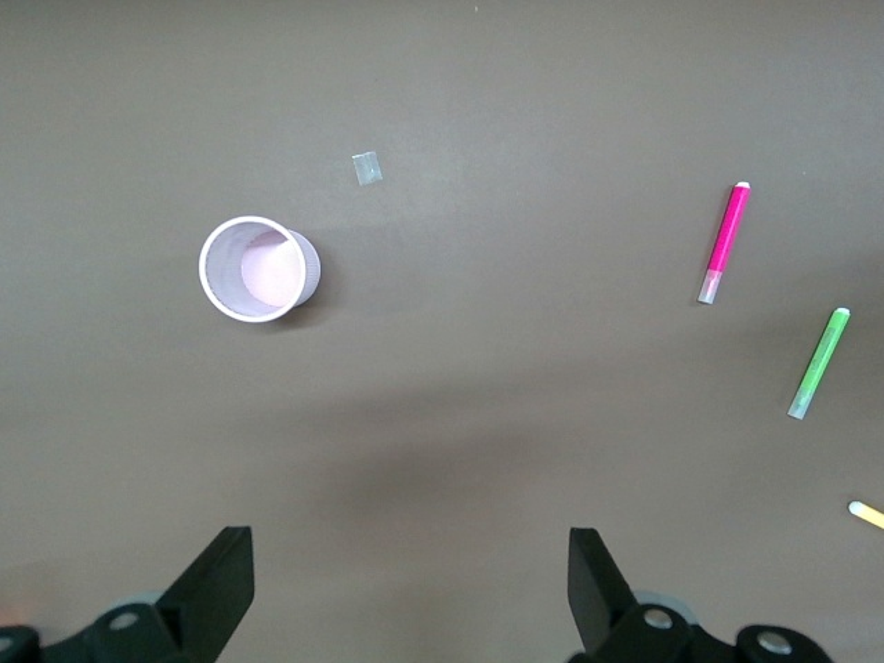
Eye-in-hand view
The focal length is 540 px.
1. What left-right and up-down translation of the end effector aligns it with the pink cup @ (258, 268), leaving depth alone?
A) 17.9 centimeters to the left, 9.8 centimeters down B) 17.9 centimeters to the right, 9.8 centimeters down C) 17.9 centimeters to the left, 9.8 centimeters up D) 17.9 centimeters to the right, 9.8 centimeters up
C
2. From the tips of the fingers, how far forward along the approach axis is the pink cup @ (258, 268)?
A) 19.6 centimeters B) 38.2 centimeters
B
